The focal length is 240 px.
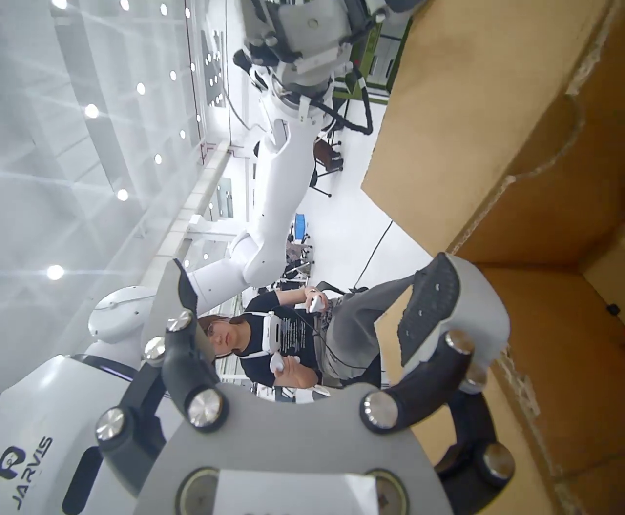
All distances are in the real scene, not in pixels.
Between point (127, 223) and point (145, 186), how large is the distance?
2.888 feet

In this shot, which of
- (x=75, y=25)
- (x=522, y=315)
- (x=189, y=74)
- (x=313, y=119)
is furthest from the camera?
(x=189, y=74)

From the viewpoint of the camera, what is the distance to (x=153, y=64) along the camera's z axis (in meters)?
4.411

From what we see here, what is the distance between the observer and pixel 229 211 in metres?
6.004

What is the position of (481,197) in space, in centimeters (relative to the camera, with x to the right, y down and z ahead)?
(12.0, -3.6, 14.8)

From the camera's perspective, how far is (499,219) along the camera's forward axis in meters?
0.153

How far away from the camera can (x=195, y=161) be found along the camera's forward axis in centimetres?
607.2

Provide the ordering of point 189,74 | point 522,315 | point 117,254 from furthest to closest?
1. point 189,74
2. point 117,254
3. point 522,315

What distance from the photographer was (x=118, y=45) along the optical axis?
12.085ft

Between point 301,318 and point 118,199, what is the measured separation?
4946 mm

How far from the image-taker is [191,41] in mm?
5106

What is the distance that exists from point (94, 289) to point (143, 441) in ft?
16.778

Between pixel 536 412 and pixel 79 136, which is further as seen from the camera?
pixel 79 136

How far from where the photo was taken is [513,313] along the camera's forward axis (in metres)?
0.175

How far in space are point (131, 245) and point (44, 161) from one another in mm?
1960

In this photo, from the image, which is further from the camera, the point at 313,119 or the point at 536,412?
the point at 313,119

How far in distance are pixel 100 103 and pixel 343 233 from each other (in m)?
4.536

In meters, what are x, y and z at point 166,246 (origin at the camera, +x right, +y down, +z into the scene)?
(-3.075, -0.105, 5.311)

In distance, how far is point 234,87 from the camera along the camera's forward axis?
523.7cm

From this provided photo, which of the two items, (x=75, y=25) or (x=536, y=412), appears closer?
(x=536, y=412)

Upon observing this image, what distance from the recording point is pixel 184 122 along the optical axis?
553.8cm

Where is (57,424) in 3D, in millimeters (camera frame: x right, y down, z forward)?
(-284, 202, 245)

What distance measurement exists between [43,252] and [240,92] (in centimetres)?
486.0
